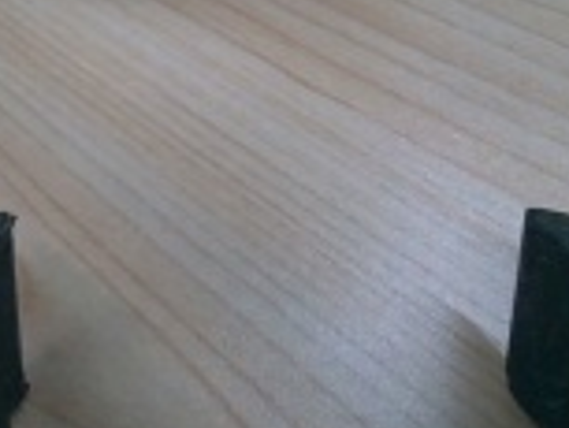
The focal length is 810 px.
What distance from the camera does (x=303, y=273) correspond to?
11.4 cm

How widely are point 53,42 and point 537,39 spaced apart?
8.1 cm

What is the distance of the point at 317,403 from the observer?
0.105m

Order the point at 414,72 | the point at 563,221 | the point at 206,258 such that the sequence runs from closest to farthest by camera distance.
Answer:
1. the point at 563,221
2. the point at 206,258
3. the point at 414,72

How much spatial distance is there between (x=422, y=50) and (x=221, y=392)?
6.7cm

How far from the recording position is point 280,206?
119 millimetres

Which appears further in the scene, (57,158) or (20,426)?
(57,158)

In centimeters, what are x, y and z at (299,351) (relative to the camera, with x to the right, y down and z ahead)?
(0.2, 1.8, 10.8)

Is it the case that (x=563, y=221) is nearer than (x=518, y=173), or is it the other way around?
(x=563, y=221)

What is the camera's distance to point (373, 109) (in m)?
0.129

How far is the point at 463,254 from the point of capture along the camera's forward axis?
0.118 m

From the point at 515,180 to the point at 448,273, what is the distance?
0.020m

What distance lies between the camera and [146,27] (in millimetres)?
134

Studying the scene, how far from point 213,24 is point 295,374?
0.202 ft

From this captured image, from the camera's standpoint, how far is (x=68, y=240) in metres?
0.113

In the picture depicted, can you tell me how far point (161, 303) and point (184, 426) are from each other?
17 millimetres

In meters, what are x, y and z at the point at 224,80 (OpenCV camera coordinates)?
(-0.010, -0.022, 0.130)

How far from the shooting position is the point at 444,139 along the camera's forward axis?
0.419 feet

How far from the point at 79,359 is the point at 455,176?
0.200 ft

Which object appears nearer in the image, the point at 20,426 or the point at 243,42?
the point at 20,426

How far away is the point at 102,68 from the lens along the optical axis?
0.129m

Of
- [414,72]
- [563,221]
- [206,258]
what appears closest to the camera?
[563,221]

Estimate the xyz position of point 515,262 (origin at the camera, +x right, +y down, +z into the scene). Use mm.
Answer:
(32, 7, 118)
